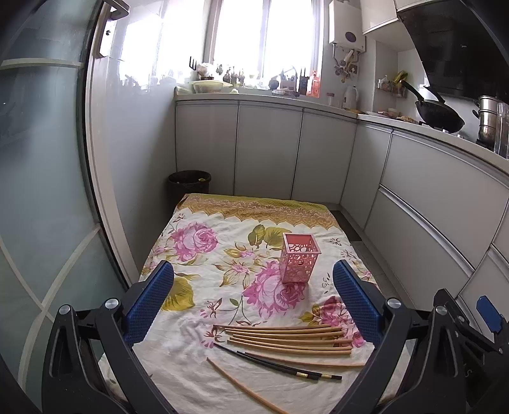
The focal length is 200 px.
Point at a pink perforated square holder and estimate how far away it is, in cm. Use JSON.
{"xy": [299, 258], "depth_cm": 41.3}
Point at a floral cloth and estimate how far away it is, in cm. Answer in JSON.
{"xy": [197, 343], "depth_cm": 28.5}
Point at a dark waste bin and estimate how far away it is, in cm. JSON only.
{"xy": [189, 184], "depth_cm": 98.0}
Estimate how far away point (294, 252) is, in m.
0.401
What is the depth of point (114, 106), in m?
0.465
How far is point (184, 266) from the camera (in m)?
0.461
